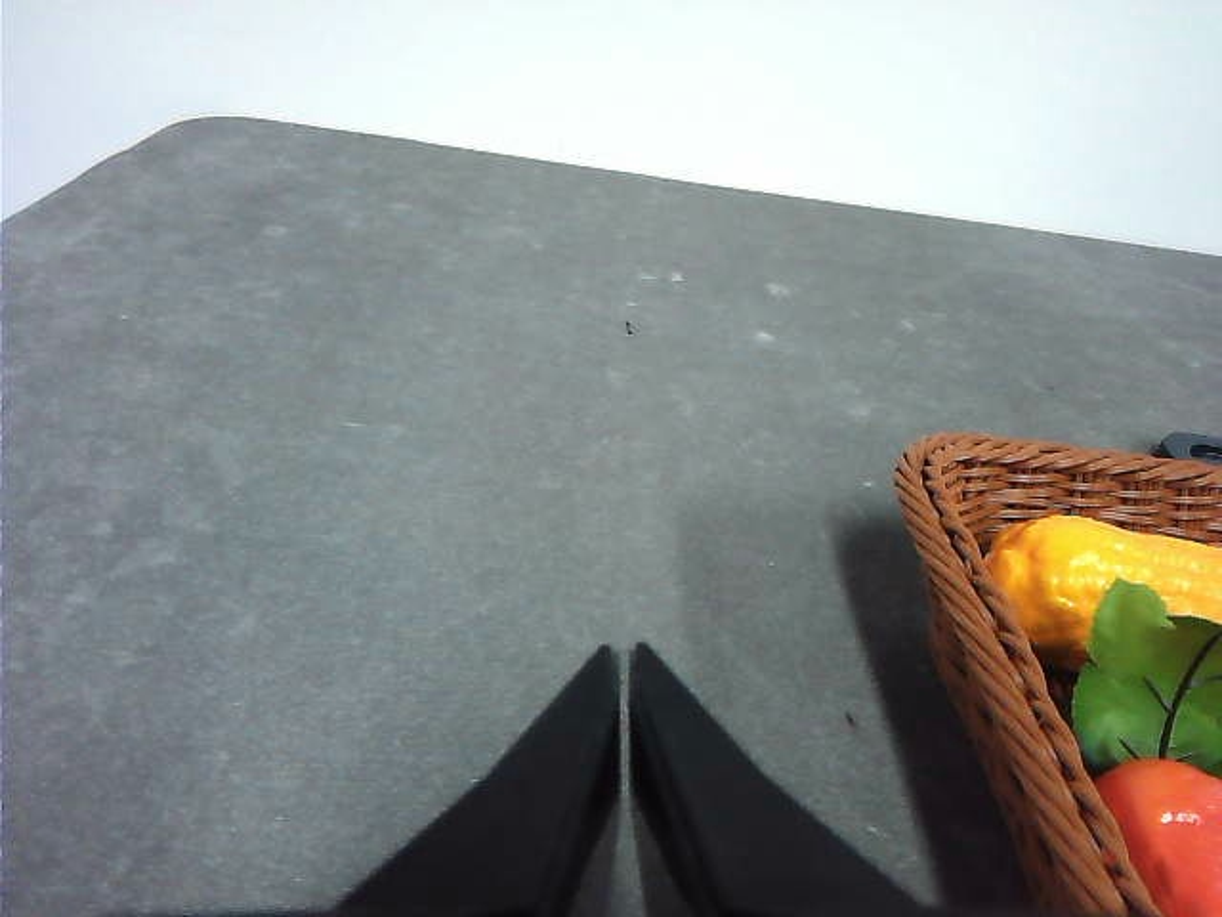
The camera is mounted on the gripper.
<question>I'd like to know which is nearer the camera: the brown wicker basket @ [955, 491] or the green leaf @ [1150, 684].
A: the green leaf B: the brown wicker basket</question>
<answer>A</answer>
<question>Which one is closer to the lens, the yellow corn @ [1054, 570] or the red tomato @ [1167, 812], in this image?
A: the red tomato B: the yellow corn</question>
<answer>A</answer>
